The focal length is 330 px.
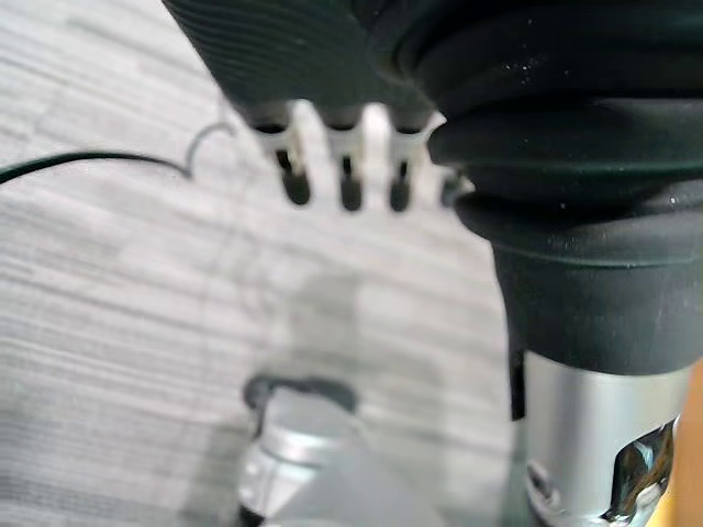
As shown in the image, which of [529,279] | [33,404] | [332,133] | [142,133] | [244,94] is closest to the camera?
[529,279]

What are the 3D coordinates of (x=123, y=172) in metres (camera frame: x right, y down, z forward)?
(-0.389, -0.165, 0.543)

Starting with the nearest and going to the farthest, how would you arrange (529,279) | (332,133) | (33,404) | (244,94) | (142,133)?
(529,279) → (244,94) → (332,133) → (33,404) → (142,133)

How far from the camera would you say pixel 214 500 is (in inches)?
19.81

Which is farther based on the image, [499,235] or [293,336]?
[293,336]

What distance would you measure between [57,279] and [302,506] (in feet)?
1.717

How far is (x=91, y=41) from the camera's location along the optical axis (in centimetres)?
56.3

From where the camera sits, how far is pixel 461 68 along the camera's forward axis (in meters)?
0.061

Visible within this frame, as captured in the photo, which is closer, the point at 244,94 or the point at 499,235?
the point at 499,235

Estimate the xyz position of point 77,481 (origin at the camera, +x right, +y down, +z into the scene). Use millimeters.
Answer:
(-397, 289, 460)

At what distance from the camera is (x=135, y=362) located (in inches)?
19.83

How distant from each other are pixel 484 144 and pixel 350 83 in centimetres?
5.2

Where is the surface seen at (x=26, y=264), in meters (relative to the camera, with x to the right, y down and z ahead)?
(-0.491, -0.015, 0.484)

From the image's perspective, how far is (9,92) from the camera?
1.688 feet

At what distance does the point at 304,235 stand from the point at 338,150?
0.462 metres

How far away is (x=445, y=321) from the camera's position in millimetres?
665

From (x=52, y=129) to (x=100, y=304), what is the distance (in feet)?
0.964

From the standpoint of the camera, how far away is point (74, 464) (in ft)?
1.515

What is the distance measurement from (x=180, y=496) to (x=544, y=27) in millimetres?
645

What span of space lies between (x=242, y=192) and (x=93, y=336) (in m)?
0.317

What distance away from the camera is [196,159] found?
0.579 meters

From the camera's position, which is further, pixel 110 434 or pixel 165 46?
pixel 165 46

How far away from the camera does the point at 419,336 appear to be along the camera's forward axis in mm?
643
